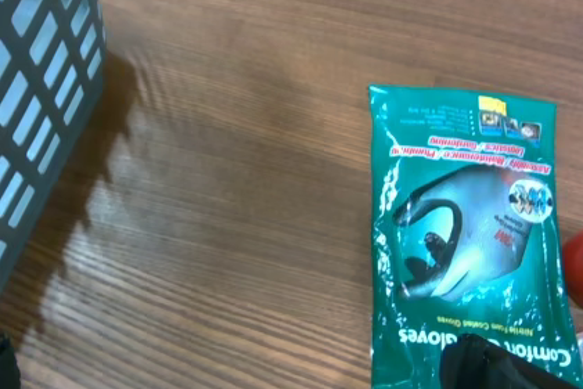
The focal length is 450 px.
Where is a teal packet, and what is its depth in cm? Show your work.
Location: (464, 234)
Endpoints: (375, 267), (560, 261)
Span in pixels = √((560 − 375)² + (267 − 261)²) = 185 px
Real span ≈ 12.4 cm
Distance = focal length × real span ÷ span in pixels = 450 × 12.4 ÷ 185 = 30.2 cm
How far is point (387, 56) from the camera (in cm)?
36.7
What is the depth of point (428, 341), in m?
0.278
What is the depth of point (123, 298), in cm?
30.1
